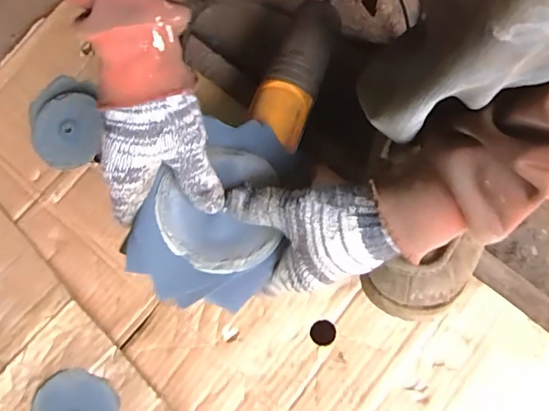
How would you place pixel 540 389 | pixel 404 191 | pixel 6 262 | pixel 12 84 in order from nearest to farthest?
pixel 404 191, pixel 540 389, pixel 6 262, pixel 12 84

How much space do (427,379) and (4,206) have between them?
465 mm

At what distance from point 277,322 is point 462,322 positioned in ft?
0.573

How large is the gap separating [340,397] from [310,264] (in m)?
0.160

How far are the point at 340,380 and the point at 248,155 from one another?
0.228m

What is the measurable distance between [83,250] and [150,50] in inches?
10.03

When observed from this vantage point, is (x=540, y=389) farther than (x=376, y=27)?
No

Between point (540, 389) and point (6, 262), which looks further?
point (6, 262)

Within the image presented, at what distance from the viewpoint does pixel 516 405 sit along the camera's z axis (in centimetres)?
41.7

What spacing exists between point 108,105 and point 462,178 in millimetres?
252

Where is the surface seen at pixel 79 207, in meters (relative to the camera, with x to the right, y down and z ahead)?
(-0.211, 0.002, 0.497)

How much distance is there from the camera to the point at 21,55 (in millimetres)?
534

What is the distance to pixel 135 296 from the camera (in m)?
0.470

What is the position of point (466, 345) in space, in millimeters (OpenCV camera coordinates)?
(179, 131, 432)

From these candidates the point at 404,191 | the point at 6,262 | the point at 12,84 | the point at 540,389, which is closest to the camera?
the point at 404,191

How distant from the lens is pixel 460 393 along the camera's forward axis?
423mm

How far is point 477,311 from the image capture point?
0.439 m

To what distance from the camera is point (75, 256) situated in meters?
0.481

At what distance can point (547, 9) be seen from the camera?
0.455 ft

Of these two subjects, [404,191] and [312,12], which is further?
[312,12]

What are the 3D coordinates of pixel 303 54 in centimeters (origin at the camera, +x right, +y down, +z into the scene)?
(2.8, -14.8, 45.0)

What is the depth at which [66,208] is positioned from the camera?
49.5 cm

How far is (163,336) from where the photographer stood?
0.456m
